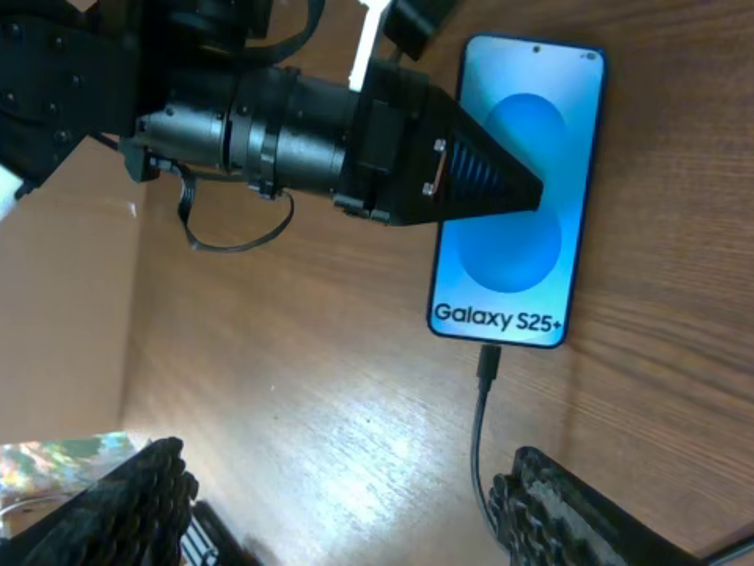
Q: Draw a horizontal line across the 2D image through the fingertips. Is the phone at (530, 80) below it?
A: no
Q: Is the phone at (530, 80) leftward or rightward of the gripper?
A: right
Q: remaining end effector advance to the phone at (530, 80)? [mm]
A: 219 mm
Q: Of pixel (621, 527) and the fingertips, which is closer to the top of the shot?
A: the fingertips
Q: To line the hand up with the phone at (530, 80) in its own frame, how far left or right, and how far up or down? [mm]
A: right: 95 mm and up: 56 mm
